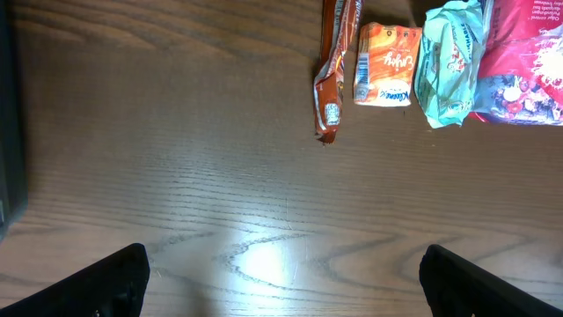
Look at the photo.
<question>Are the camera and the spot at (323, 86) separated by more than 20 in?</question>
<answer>no</answer>
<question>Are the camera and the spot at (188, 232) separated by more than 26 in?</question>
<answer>no</answer>
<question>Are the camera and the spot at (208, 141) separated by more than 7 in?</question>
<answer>yes</answer>
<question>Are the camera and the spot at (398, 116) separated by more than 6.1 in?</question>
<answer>yes</answer>
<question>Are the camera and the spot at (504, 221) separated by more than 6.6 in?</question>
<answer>yes</answer>
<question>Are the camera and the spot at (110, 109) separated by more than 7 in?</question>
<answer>yes</answer>
